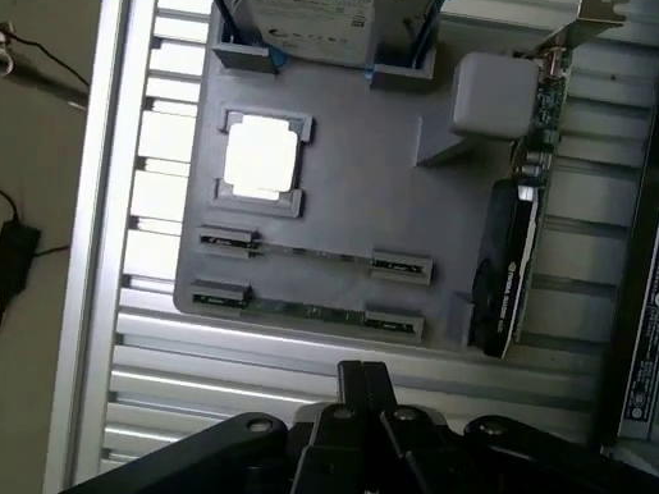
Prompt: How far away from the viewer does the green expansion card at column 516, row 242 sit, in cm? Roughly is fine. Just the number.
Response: 25

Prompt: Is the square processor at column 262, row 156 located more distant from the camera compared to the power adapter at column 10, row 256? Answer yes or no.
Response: No.

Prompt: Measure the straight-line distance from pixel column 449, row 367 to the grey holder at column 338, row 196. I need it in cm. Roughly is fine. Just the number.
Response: 14

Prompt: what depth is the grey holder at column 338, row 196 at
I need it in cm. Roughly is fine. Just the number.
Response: 32

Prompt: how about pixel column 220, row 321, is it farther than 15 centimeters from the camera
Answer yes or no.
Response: Yes.

